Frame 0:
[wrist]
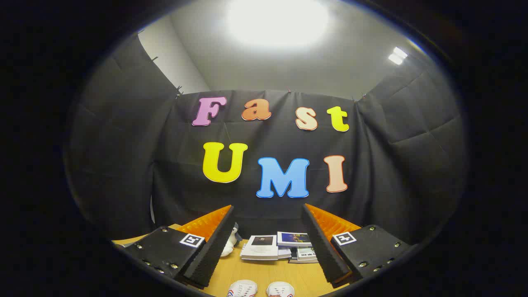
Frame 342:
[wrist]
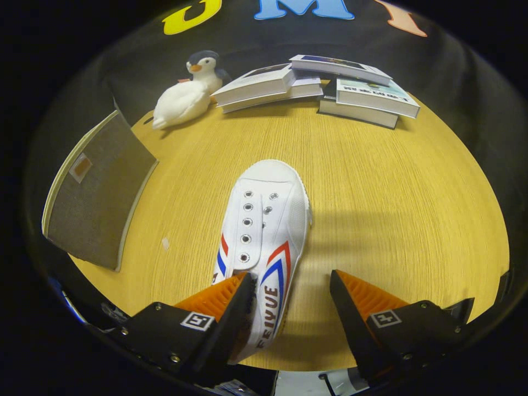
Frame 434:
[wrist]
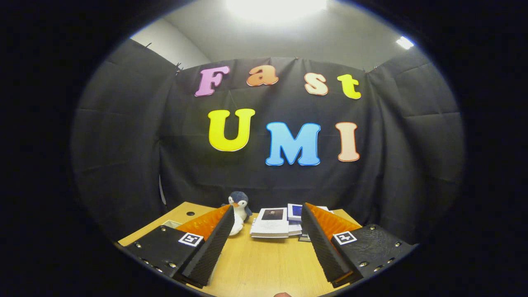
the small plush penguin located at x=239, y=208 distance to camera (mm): 656
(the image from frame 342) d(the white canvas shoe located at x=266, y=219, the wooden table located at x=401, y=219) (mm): 172
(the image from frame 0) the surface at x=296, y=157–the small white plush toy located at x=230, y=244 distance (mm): 771
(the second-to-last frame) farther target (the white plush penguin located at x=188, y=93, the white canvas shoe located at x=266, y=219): white plush penguin
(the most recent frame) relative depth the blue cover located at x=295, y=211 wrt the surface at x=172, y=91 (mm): -290
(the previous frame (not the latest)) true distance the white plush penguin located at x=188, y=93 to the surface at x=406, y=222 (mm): 548
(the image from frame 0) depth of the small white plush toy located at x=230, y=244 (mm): 523
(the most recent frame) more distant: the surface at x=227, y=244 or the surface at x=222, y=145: surface at x=222, y=145
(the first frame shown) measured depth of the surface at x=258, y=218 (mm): 832
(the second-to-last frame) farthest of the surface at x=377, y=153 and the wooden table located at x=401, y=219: surface at x=377, y=153
